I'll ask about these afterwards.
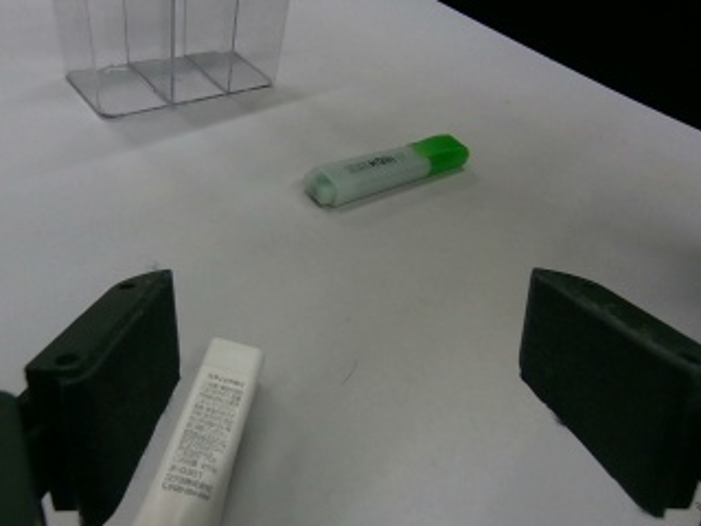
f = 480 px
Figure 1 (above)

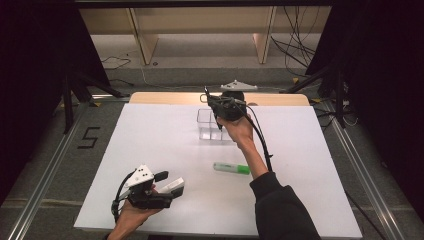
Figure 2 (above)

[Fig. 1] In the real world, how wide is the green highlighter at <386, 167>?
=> About 0.024 meters, judging by the image.
